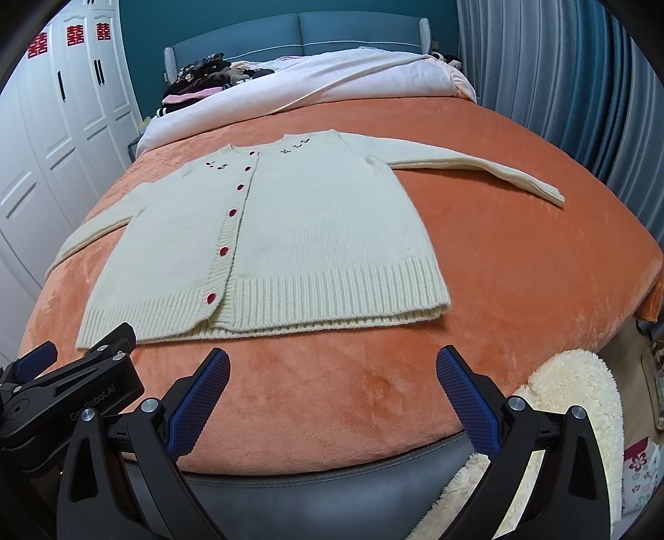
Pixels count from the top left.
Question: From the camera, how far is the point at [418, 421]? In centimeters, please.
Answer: 17.3 cm from the camera.

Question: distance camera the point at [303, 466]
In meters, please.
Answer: The camera is 0.161 m from the point at [303, 466].

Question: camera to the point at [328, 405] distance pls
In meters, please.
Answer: It's 0.186 m away.

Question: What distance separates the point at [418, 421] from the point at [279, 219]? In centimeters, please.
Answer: Around 28.1 cm, point to point.

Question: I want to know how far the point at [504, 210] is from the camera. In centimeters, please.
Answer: Roughly 33.2 cm from the viewpoint.

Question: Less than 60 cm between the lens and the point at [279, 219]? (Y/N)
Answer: Y

